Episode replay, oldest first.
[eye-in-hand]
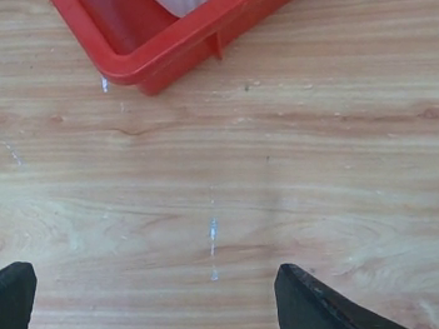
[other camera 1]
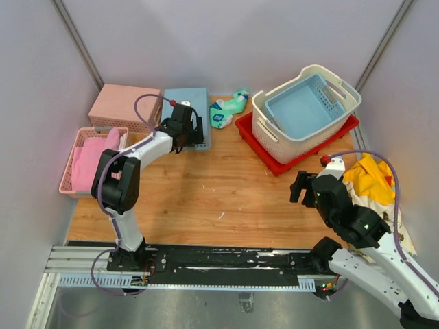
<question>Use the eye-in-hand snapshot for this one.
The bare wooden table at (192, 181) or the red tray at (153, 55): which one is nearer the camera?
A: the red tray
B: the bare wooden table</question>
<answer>A</answer>
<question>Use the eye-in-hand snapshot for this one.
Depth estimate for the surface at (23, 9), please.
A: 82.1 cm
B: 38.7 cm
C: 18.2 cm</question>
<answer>B</answer>
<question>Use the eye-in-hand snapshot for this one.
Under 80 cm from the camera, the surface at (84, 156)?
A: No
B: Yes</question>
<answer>B</answer>
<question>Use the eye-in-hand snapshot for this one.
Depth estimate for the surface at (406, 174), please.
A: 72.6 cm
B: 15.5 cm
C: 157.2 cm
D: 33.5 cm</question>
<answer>D</answer>
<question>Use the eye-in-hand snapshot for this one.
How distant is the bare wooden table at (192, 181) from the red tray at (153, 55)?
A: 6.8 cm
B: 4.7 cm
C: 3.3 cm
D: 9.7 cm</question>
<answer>D</answer>
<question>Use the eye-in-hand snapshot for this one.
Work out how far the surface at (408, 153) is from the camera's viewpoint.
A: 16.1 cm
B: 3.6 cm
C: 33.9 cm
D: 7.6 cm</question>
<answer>C</answer>
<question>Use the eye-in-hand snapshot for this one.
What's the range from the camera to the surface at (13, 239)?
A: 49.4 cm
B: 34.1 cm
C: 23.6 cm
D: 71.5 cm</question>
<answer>B</answer>
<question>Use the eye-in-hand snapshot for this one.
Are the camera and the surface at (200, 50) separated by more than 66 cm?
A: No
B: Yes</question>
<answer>A</answer>
